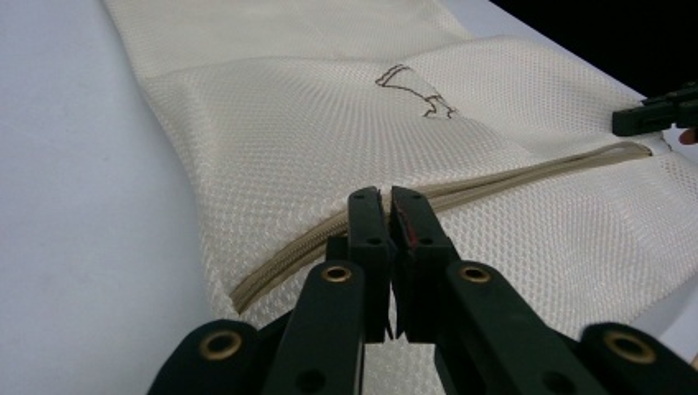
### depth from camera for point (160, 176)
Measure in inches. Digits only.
8.3

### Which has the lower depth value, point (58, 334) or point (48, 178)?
point (58, 334)

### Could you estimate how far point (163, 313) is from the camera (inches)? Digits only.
6.4

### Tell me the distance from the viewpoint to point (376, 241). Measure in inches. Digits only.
3.3

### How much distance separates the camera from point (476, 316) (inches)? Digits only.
2.4

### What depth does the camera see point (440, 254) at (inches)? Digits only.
3.1

